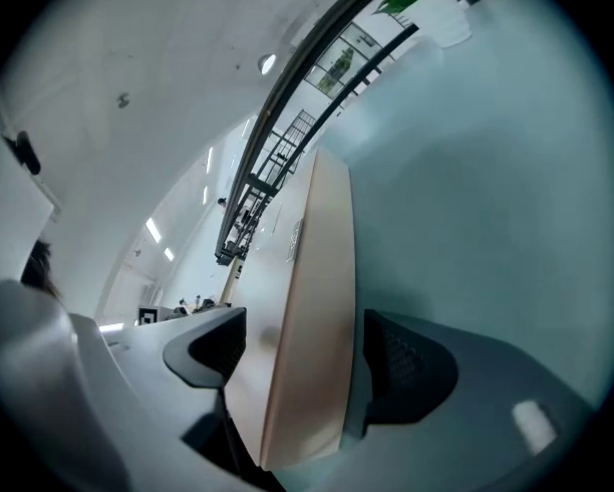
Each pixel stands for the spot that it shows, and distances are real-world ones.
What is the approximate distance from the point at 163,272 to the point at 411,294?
6712 millimetres

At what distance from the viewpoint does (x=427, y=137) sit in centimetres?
10.2

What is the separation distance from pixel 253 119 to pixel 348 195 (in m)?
5.076

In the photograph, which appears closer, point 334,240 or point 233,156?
point 334,240

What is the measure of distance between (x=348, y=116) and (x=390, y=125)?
0.234 m

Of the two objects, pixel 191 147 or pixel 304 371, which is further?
pixel 191 147

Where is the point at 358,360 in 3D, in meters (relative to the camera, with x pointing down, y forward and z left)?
(0.078, 0.086, -0.035)

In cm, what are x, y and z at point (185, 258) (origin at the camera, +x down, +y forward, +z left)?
(53.4, 476.3, 461.0)

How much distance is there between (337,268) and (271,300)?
0.059m

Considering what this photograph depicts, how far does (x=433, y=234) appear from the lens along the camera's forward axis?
0.268 feet

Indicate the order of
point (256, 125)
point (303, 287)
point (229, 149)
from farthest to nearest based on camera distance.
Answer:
point (229, 149)
point (256, 125)
point (303, 287)

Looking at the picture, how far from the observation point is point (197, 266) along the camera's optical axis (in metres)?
4.983

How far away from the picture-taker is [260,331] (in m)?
0.114

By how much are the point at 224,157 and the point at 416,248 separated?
5772 mm

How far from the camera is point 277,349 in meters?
0.074

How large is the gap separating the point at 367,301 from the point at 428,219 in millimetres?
73

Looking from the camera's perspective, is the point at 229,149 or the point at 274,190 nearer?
the point at 274,190

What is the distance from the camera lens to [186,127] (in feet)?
5.761

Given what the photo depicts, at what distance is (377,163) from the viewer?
156 millimetres

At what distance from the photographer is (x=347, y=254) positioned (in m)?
0.127

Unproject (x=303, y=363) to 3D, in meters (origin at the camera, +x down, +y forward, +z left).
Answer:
(0.065, 0.072, 0.002)

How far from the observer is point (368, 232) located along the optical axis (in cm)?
13.2

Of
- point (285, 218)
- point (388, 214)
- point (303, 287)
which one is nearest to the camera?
point (303, 287)
